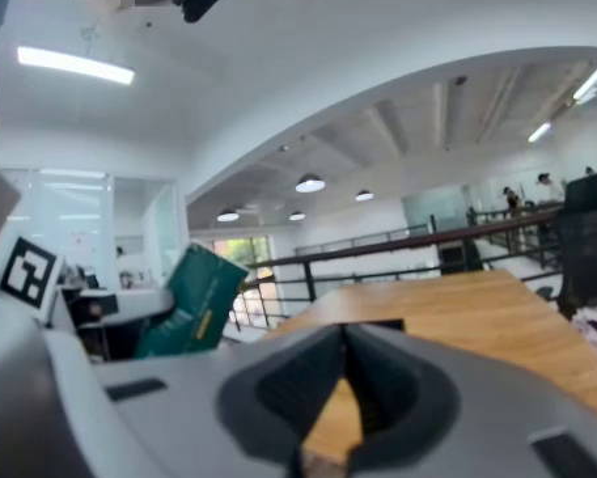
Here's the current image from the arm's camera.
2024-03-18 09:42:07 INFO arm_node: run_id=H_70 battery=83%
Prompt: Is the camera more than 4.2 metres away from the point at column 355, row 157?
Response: Yes

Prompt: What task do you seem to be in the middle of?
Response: Unclear; no object is visibly being handled

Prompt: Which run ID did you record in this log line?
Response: H_70

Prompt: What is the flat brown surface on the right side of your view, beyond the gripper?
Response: It looks like a wooden tabletop.

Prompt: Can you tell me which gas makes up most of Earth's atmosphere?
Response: Nitrogen

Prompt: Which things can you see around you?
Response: Gripper, wooden surface, railing, ceiling lights, green box-like object, black-and-white marker, windows, people

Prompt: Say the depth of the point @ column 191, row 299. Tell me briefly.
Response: The depth is 0.21 metres.

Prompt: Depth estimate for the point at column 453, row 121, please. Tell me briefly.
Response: Around 3.47 metres.

